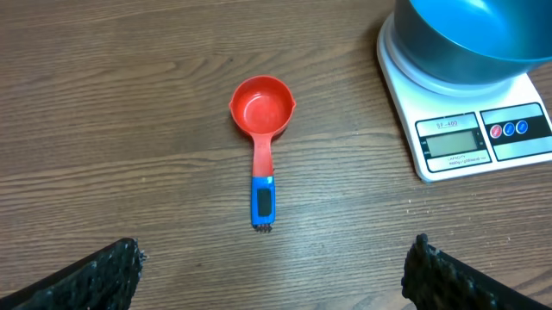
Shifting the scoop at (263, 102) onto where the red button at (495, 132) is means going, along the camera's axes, 24.3 centimetres to the right, 3.3 centimetres down and 1.9 centimetres back.
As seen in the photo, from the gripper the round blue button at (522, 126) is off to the right.
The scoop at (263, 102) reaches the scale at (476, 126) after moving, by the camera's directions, 22.4 centimetres to the right, 2.7 centimetres down and 1.8 centimetres back.
